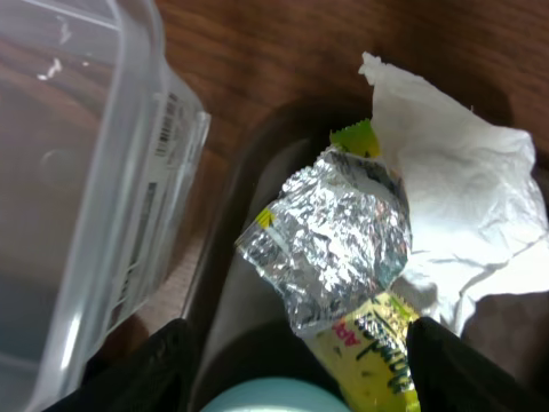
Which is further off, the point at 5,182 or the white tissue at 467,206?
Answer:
I think the point at 5,182.
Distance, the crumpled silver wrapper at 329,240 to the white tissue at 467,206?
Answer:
Roughly 6.2 cm in a straight line.
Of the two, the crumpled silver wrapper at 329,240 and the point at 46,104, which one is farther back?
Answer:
Probably the point at 46,104.
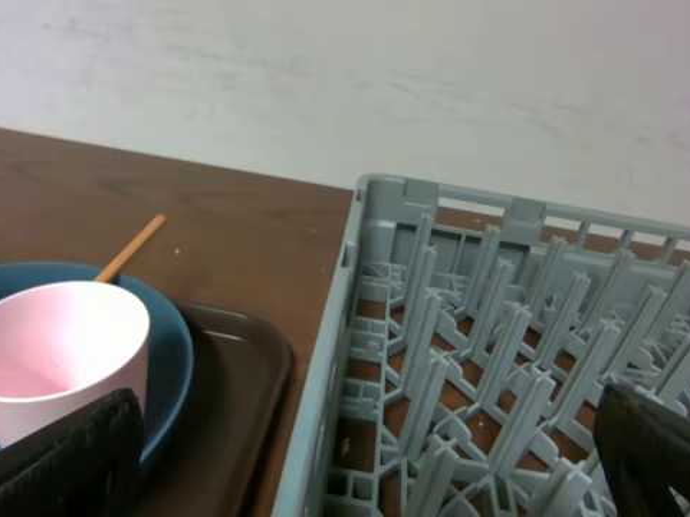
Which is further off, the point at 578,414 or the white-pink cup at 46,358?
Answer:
I think the point at 578,414.
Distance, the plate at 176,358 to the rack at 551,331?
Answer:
Roughly 25.6 cm in a straight line.
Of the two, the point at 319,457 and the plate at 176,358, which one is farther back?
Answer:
Probably the plate at 176,358.
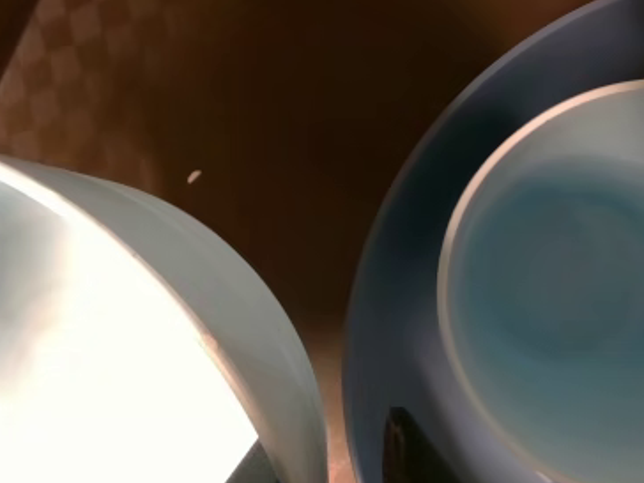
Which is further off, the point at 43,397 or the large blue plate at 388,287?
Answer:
I think the large blue plate at 388,287.
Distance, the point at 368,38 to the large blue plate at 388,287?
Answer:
Roughly 9.3 cm in a straight line.
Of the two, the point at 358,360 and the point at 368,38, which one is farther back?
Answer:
Probably the point at 368,38.
